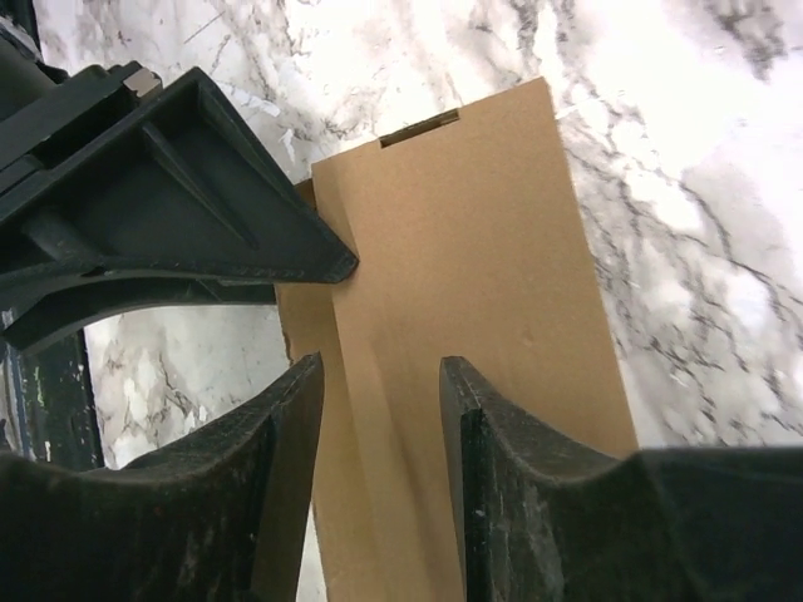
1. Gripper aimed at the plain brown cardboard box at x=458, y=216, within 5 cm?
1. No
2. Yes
2
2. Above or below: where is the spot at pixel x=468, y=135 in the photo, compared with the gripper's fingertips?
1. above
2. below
1
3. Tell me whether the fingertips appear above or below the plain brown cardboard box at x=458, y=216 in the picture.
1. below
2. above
1
